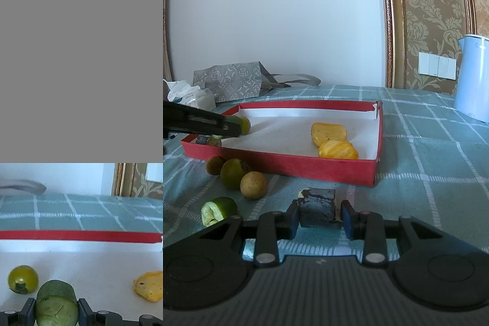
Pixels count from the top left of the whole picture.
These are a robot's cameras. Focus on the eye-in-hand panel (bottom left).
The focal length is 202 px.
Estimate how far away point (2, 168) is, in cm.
66.7
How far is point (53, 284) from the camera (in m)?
0.150
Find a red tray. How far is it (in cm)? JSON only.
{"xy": [66, 235], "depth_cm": 31.0}
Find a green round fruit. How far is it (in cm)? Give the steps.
Pixel: (23, 279)
Endpoints: (7, 280), (38, 280)
Apparent span = 38 - 7 = 31 px
Real span ≈ 3.4 cm
Distance = focal length * real span / apparent span = 202 * 3.4 / 31 = 22.2 cm
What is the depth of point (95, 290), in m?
0.247
